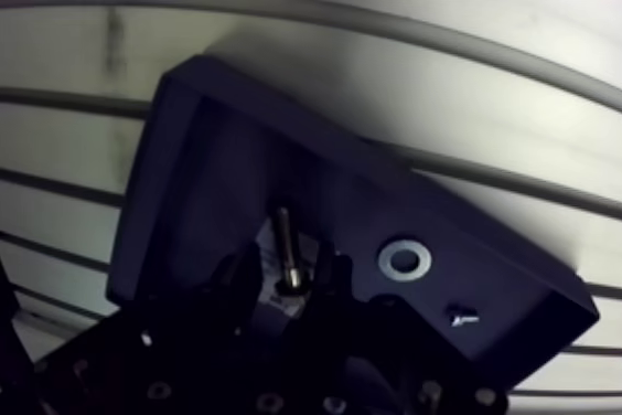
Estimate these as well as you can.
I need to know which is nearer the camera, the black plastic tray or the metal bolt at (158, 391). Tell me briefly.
I'd say the metal bolt.

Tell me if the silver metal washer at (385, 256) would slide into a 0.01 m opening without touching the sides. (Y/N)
N

